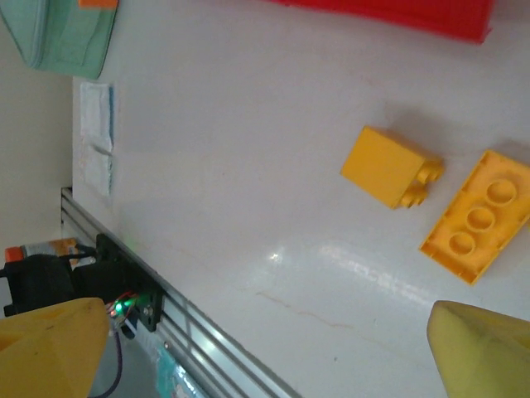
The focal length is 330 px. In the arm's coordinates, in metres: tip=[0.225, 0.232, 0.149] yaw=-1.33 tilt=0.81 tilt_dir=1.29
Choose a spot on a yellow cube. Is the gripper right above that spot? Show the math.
Yellow cube: pixel (389, 166)
Where the gripper would land: (422, 239)
Offset right in the picture ≈ -0.009 m
Offset up in the picture ≈ 0.043 m
Picture right, in the arm's axes = (cos(yaw), sin(yaw)) = (cos(-1.33), sin(-1.33)) = (0.238, -0.971)
Picture up, in the arm's axes = (-sin(yaw), cos(yaw)) = (0.971, 0.238)
Move = offset right × picture right + offset up × picture up = -0.009 × (0.238, -0.971) + 0.043 × (0.971, 0.238) = (0.040, 0.019) m
Goal = tip + move = (0.225, 0.232) + (0.040, 0.019) = (0.265, 0.251) m
Length of the move = √(0.040² + 0.019²) = 0.044 m
Lined up (within 0.02 m)? 0.044 ≥ 0.02, so no
